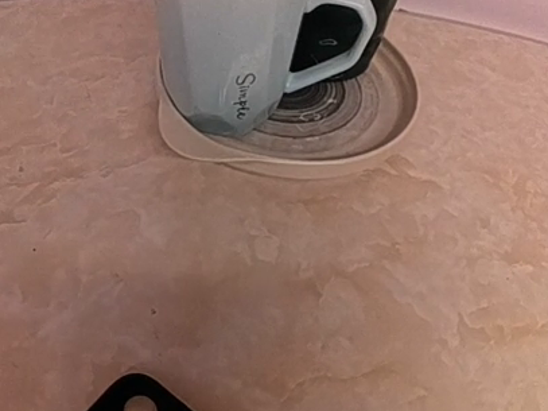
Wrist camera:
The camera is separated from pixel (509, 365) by 23.4cm.
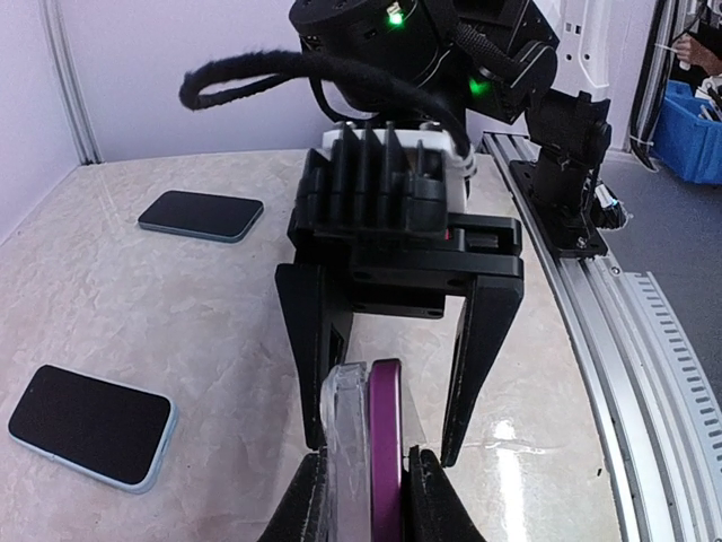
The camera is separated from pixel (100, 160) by 65.8cm.
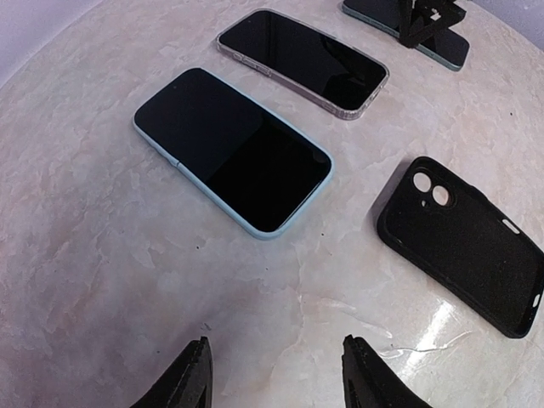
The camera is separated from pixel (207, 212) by 19.6cm.
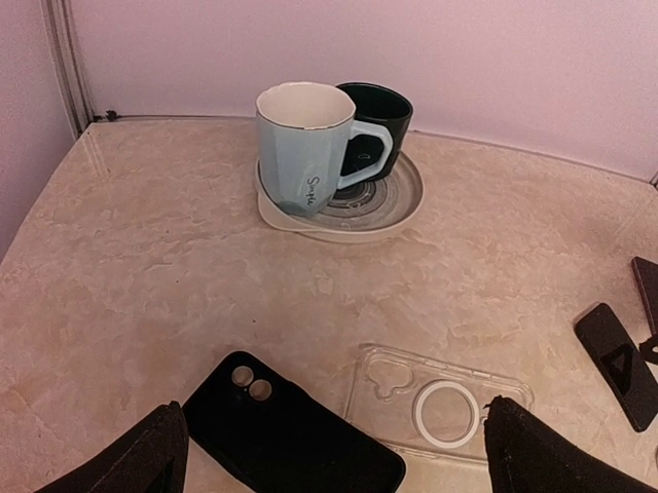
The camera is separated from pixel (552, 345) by 30.2cm.
